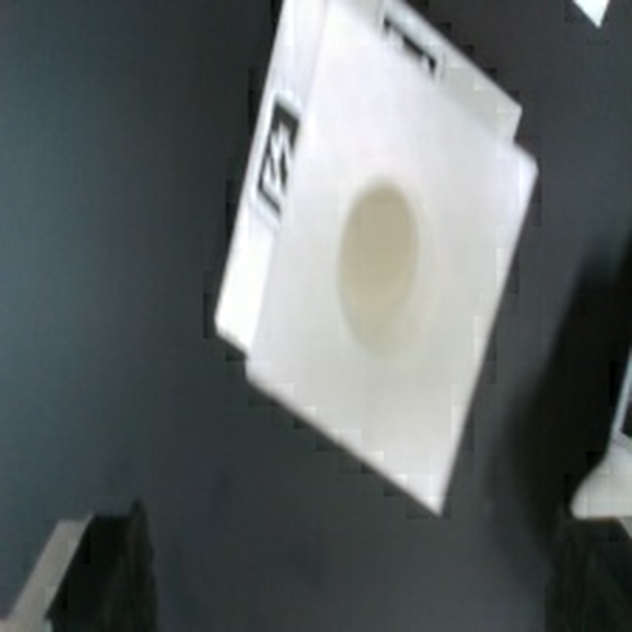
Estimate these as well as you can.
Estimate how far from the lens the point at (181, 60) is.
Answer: I'd say 16.6 cm.
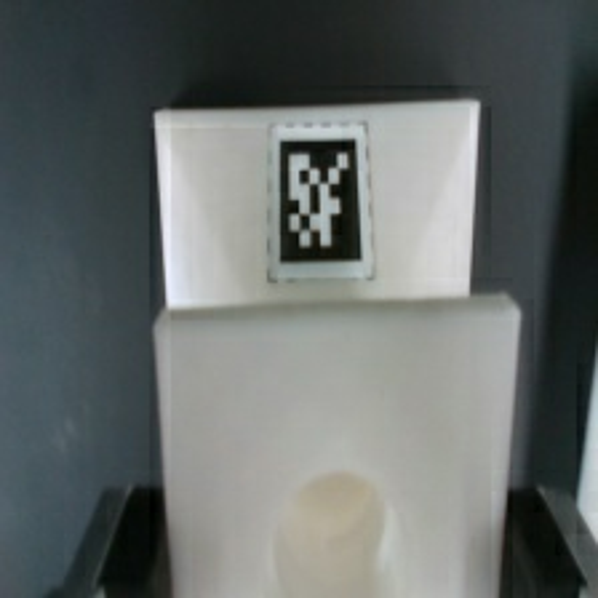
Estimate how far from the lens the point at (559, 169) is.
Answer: I'd say 13.1 cm.
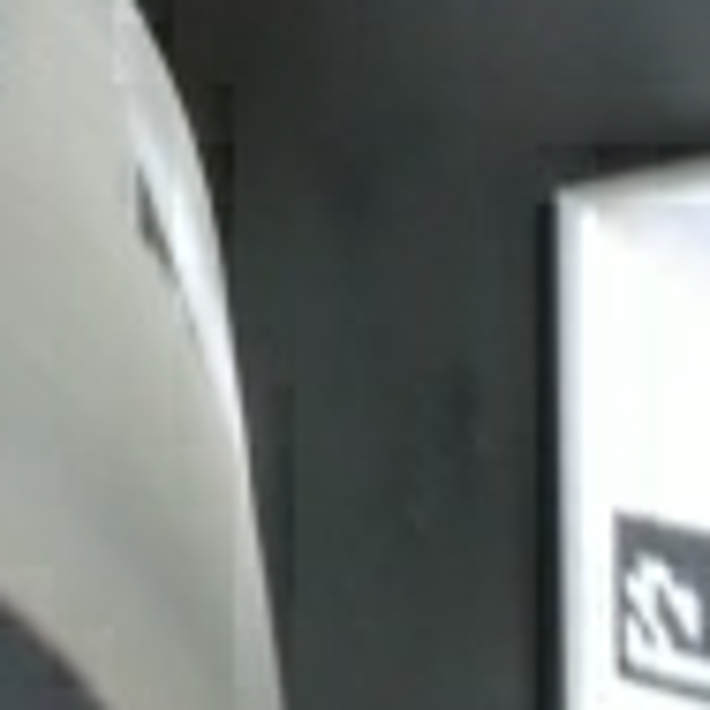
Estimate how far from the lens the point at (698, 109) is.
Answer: I'd say 24.8 cm.
